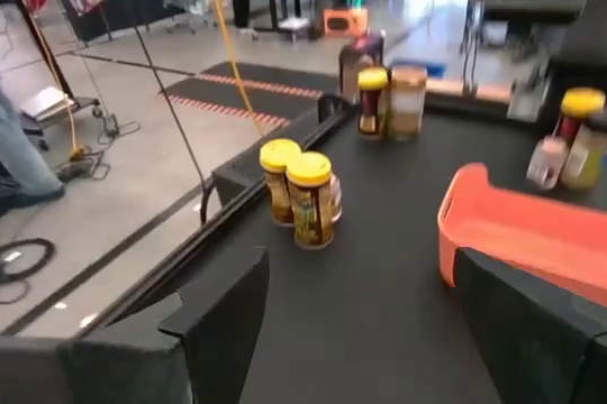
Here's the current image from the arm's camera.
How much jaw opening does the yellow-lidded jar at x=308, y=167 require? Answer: about 4.5 centimeters
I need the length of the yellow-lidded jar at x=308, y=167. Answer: about 12.0 centimeters
